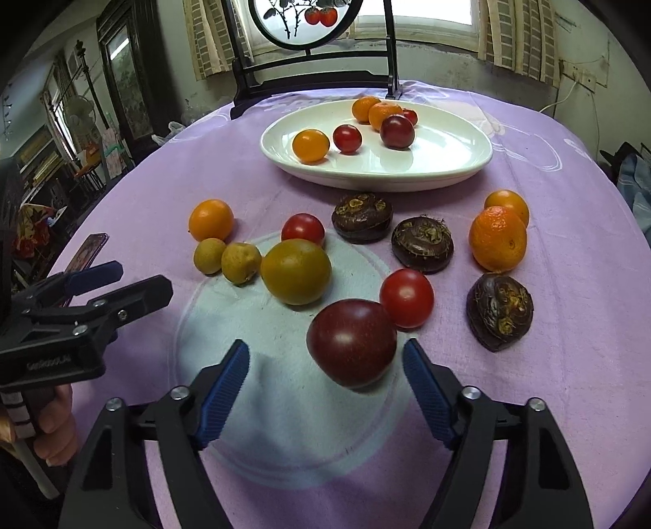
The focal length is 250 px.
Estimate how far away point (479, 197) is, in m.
0.192
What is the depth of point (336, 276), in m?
0.162
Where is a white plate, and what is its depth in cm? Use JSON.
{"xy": [448, 149], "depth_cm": 23.5}
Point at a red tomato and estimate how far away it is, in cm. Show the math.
Pixel: (405, 292)
Opposite edges: (392, 273), (424, 322)
Size in the image = sqrt((424 - 392)**2 + (322 - 273)**2) = 59 px
Actual size ~ 3.1 cm
Distance = focal length * actual size / size in the image = 250 * 3.1 / 59 = 13.1 cm
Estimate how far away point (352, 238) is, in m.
0.179
